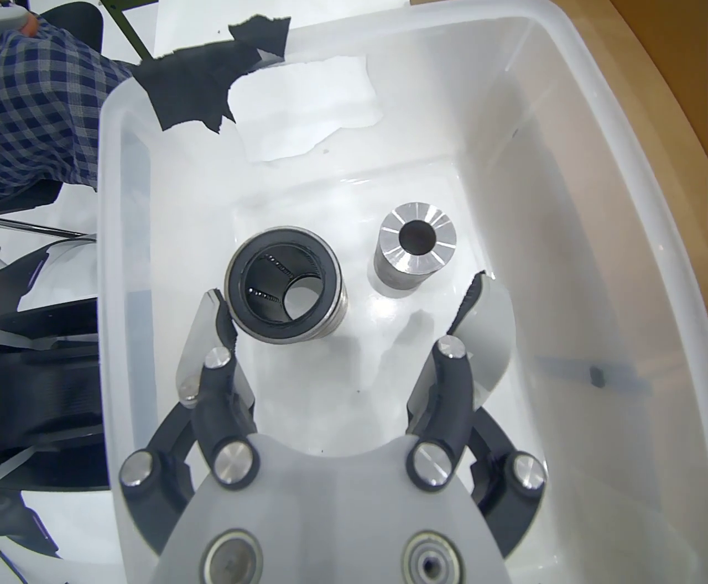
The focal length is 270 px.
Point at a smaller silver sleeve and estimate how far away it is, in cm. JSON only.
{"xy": [414, 245], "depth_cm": 13.3}
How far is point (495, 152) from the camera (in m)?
0.15
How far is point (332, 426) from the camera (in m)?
0.16
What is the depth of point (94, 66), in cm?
25.4
